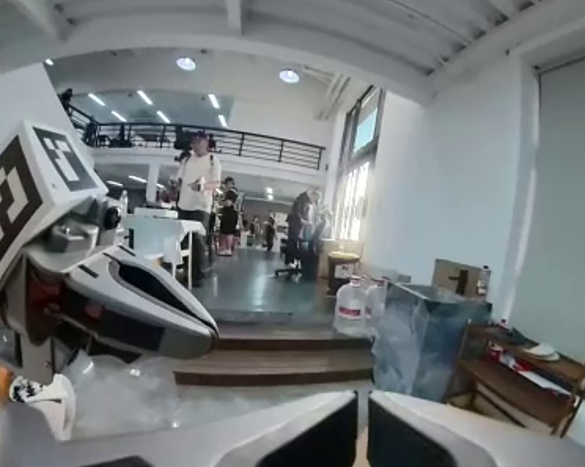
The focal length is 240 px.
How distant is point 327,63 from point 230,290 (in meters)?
2.73

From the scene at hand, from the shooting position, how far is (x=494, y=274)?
3.788 ft

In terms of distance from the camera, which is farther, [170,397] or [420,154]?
[420,154]

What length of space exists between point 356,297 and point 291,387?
965 millimetres

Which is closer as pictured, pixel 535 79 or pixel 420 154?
pixel 535 79

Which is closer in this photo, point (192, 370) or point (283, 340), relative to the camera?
point (192, 370)

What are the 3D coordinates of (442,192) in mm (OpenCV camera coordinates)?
(1325, -420, 1887)

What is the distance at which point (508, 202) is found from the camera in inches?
44.79

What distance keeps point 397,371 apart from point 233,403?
1.10 meters

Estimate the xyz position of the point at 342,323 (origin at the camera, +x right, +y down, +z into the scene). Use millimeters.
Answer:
(443, 842, 2105)

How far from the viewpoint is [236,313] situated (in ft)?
7.46

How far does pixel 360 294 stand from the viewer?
6.796 ft

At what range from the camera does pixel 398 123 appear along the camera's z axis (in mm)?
3056

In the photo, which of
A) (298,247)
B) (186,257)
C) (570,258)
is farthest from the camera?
(298,247)

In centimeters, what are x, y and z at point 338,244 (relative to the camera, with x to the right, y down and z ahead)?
(78.8, 18.1, 407.4)

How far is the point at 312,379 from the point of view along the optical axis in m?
1.59

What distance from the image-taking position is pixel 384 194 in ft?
10.57

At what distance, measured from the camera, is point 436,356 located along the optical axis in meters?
1.07

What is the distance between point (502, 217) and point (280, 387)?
1.97 meters

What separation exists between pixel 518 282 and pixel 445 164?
126.7 centimetres

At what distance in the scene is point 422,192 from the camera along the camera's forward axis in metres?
2.23

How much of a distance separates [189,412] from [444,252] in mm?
2230

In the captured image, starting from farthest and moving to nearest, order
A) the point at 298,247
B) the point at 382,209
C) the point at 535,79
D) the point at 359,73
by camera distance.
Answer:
the point at 298,247, the point at 382,209, the point at 359,73, the point at 535,79
